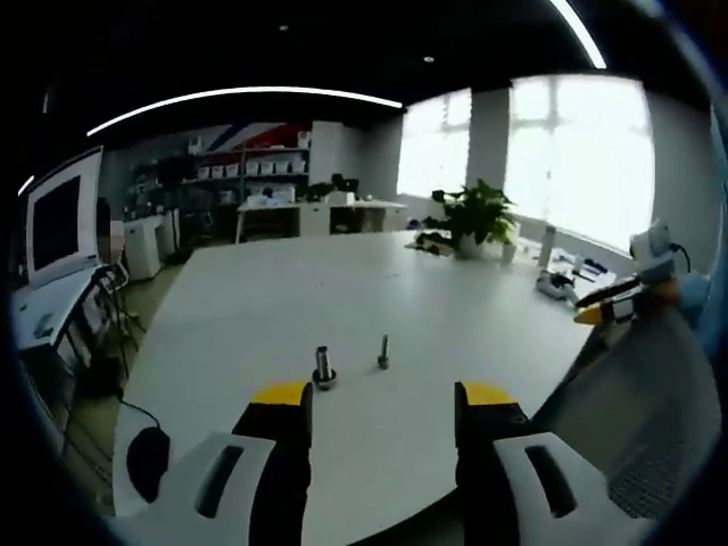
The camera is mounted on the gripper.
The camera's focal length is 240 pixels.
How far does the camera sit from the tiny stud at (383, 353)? Roughly 0.372 m.
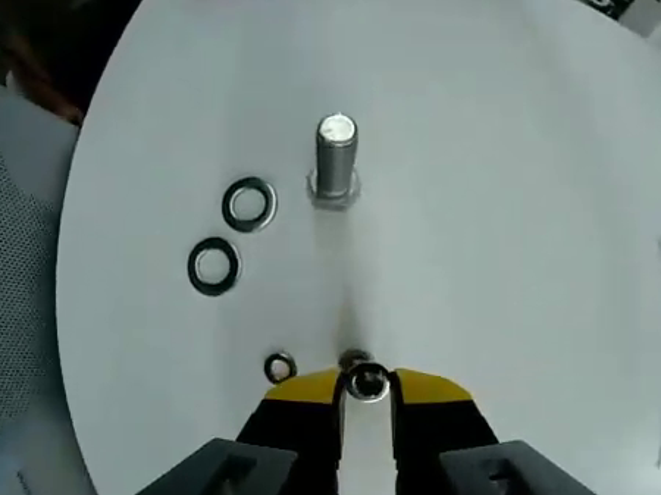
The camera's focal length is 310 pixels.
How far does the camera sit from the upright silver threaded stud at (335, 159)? Roughly 0.139 m.
